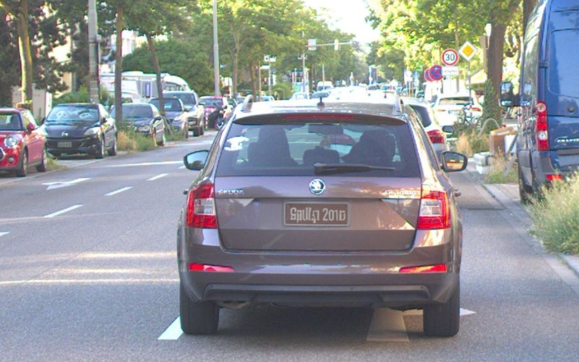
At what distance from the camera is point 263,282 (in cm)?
1236

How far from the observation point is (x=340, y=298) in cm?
1237

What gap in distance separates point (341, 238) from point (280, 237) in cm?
34

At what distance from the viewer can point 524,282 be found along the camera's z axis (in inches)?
705

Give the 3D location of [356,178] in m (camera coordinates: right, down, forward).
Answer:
(0.38, -0.01, 12.42)

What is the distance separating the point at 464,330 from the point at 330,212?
1275 mm

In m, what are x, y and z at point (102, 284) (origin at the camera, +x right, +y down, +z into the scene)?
(-1.47, 0.81, 17.43)

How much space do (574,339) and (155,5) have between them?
52.3 m

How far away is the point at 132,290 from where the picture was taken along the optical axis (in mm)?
16828

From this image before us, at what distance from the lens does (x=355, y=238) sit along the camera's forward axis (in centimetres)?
1240

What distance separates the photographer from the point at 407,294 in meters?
12.3

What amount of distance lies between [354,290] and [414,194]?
0.64 m

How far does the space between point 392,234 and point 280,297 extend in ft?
2.37

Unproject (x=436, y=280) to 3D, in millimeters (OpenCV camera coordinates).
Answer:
(829, 554, 12381)

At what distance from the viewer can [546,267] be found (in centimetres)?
1954

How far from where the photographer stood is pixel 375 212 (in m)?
12.4

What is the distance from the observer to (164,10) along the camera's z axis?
69257mm
